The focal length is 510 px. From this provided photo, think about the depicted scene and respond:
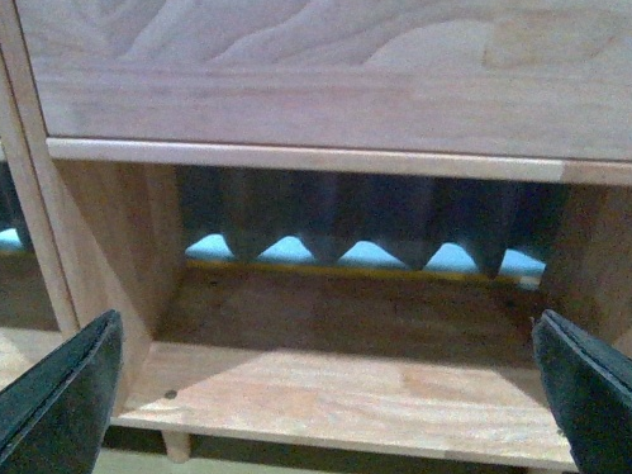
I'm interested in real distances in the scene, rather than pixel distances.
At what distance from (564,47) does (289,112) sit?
190 millimetres

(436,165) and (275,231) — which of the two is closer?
(436,165)

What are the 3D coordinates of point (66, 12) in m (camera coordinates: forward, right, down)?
(0.335, -0.175, -0.158)

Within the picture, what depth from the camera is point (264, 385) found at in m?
0.654

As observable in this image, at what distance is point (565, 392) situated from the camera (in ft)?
0.312

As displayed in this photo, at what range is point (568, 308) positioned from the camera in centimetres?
71.5

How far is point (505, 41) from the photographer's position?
33.6 cm

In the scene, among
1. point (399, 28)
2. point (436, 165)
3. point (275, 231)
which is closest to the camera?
point (399, 28)

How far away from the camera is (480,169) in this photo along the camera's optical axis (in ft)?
1.296

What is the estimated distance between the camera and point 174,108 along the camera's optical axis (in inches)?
14.75

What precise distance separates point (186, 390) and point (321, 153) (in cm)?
39.5

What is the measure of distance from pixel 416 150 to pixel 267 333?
0.430 m

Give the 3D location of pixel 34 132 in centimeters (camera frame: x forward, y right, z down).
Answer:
(39.1, -22.8, -8.5)

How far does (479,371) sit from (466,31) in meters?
0.496

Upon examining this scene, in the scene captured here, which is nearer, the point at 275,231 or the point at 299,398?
the point at 299,398

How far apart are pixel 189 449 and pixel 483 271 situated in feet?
1.706

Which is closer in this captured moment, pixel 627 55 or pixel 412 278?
pixel 627 55

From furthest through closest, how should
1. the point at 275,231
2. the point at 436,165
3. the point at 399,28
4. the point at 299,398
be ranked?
the point at 275,231 > the point at 299,398 > the point at 436,165 > the point at 399,28

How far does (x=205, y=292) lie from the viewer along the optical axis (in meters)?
0.813

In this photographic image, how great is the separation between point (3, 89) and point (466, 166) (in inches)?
14.29

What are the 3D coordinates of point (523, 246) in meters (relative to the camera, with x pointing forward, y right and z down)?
(0.807, 0.323, 0.014)

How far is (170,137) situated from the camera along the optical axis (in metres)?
0.391

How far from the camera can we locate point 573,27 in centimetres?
32.9
